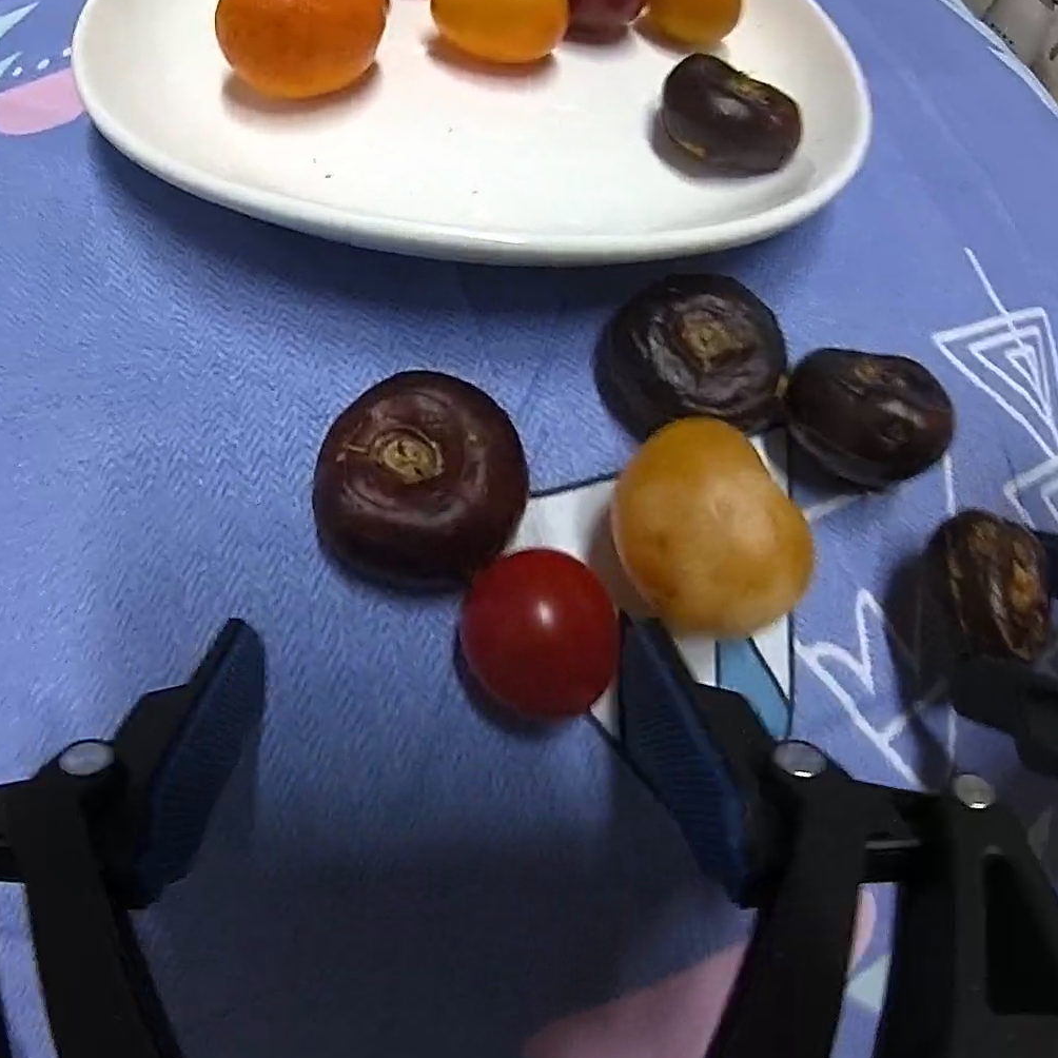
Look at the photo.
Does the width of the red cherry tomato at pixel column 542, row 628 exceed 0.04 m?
No
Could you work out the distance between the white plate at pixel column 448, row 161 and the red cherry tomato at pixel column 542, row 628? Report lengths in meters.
~0.12 m
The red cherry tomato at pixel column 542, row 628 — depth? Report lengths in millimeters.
~103 mm
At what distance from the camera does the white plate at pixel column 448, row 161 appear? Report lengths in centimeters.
~16 cm
